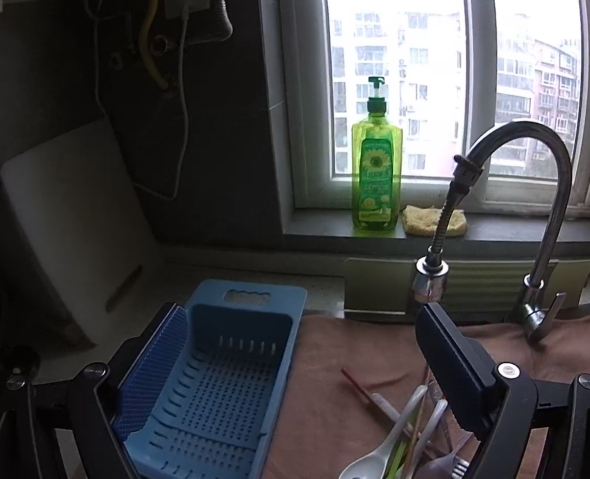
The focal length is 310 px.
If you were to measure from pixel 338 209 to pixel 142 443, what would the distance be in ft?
1.884

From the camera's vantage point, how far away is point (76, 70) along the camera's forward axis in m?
0.423

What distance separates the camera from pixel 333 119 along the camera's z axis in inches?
24.08

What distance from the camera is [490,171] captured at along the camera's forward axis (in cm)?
62.2

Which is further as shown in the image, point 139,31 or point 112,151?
point 112,151

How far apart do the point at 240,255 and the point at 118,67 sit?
1.450 feet

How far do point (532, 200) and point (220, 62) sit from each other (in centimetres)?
72.3

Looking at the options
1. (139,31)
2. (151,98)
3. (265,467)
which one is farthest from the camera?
(151,98)

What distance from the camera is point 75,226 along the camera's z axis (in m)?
0.455

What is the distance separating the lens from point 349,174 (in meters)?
0.665

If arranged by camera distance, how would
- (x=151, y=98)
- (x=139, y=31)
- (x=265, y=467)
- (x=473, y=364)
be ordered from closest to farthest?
1. (x=473, y=364)
2. (x=265, y=467)
3. (x=139, y=31)
4. (x=151, y=98)

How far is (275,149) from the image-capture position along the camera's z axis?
0.526 m

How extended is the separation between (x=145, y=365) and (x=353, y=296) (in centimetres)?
47.1

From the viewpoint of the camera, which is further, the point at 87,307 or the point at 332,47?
the point at 332,47

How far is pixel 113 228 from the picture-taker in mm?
545

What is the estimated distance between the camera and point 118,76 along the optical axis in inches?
18.91

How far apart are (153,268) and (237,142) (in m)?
0.346

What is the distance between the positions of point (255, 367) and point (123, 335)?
267mm

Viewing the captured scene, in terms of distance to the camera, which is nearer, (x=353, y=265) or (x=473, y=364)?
(x=473, y=364)

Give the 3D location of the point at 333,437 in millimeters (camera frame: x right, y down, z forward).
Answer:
(43, 236, 317)

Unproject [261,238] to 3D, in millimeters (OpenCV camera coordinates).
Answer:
(-67, -1, 627)

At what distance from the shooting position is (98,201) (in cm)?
50.9

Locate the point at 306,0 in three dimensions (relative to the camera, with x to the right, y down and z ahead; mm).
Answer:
(19, -448, 465)
